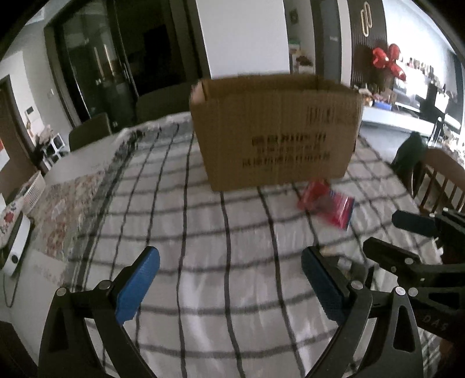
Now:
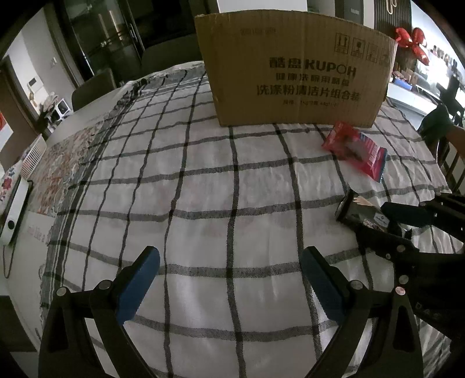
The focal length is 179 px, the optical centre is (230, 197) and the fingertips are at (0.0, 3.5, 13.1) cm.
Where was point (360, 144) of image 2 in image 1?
[329, 200]
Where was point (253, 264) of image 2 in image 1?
[245, 304]
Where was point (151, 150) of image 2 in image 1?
[155, 211]
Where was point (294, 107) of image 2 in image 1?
[273, 173]
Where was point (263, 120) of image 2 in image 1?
[248, 185]
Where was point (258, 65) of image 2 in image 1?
[243, 144]
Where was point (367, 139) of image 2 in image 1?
[336, 195]
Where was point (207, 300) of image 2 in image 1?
[213, 331]
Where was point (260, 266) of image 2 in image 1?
[250, 305]
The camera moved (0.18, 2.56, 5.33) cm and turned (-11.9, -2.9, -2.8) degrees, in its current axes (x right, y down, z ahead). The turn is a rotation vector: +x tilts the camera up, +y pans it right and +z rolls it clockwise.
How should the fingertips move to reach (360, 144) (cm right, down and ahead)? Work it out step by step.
Same point in image 1: (329, 200)
Lens distortion: too large to triangulate
Depth by eye: about 15.7 cm
Right of the camera: about 14.7 cm
Down from the camera: about -6.0 cm
Offset = (right, down, depth) - fingertips = (14.7, -6.0, 15.7) - (0.0, 3.5, 13.1) = (14.7, -9.5, 2.6) cm
Is that point where the fingertips would close? no
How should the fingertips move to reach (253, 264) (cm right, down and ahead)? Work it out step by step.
Same point in image 1: (245, 304)
Lens distortion: too large to triangulate
Depth by eye: about 13.3 cm
Right of the camera: about 1.8 cm
Down from the camera: about 5.2 cm
Offset = (right, down, depth) - fingertips = (1.8, 5.2, 13.3) - (0.0, 3.5, 13.1) = (1.8, 1.7, 0.2) cm
Is that point where the fingertips would close? maybe
